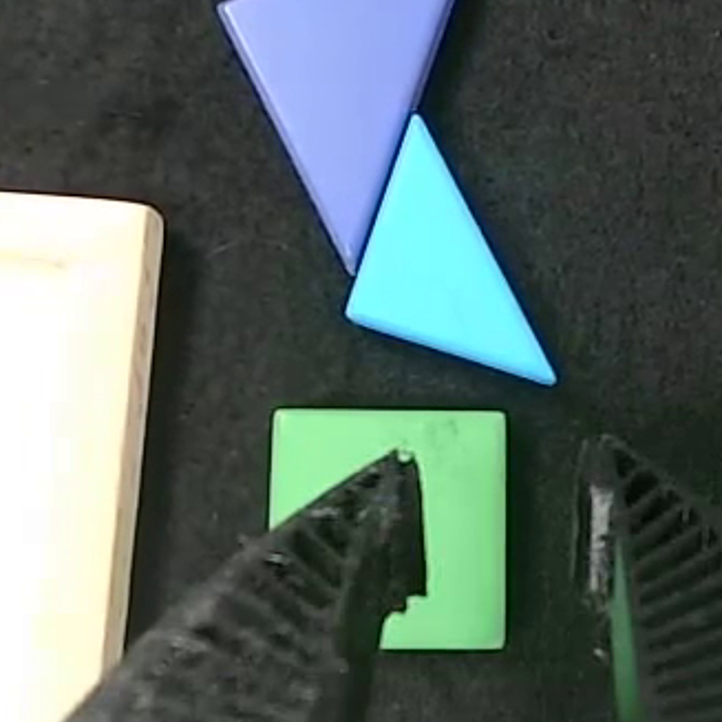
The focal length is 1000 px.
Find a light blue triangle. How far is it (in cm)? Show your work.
Pixel: (444, 279)
Edge pixels: (349, 319), (490, 246)
Apparent size = sqrt((490 - 349)^2 + (319 - 246)^2) = 159 px
Actual size: about 2.5 cm
Depth = focal length * actual size / apparent size = 1000 * 2.5 / 159 = 15.7 cm
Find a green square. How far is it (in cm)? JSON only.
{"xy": [464, 531], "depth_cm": 15.4}
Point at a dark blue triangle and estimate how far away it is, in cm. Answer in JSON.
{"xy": [352, 47], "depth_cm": 16.2}
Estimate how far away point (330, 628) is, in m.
0.099
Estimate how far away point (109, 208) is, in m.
0.161
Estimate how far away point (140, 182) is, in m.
0.167
